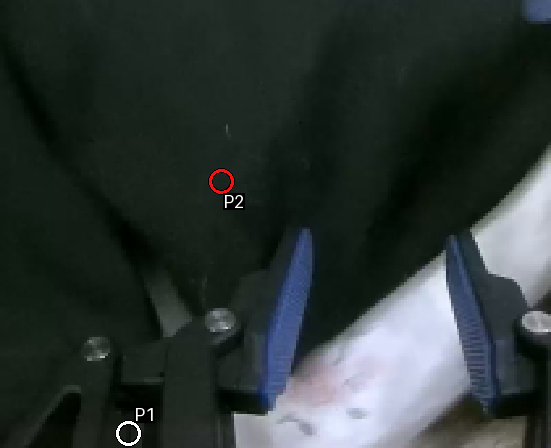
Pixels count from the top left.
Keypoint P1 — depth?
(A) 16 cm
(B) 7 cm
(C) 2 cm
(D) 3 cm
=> B
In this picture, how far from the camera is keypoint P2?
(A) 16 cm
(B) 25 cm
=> A
